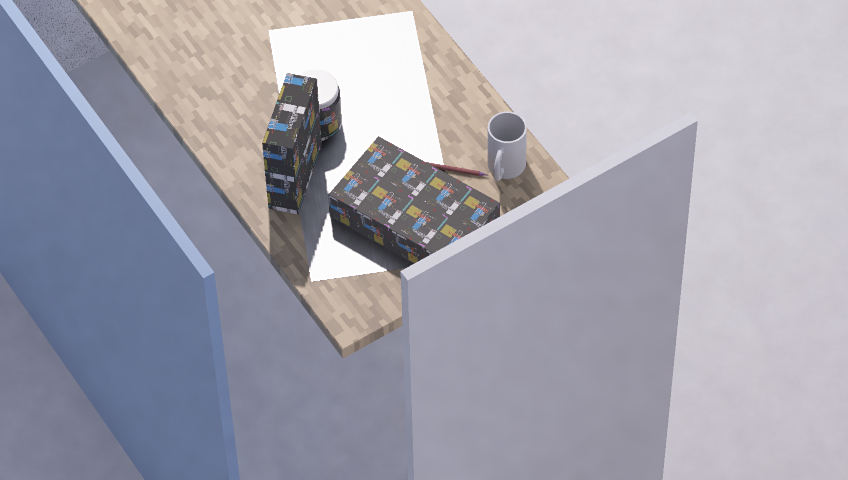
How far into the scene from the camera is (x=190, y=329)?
202.74 inches

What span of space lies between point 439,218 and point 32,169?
0.759 metres

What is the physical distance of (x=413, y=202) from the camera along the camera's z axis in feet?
17.835

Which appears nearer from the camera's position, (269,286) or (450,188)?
(450,188)

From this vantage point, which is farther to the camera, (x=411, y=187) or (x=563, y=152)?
(x=563, y=152)

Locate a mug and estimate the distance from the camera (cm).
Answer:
[506,145], 546.4 cm

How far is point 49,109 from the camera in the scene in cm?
527.9

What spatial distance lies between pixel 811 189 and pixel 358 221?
134.0 centimetres

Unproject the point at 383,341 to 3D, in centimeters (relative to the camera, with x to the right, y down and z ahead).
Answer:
(-8.0, 20.1, 624.6)

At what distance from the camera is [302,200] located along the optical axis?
18.106ft

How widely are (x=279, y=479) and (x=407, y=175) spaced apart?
0.869 meters

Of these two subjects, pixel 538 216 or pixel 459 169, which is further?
pixel 459 169

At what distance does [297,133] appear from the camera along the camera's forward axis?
536.5 cm

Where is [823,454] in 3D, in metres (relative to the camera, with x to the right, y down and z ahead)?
(0.772, 0.414, 6.086)

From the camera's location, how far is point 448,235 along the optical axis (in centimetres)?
539.6

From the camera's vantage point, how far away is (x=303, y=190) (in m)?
5.510

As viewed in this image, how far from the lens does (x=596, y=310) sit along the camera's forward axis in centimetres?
524.2

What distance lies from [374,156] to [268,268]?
2.978 ft
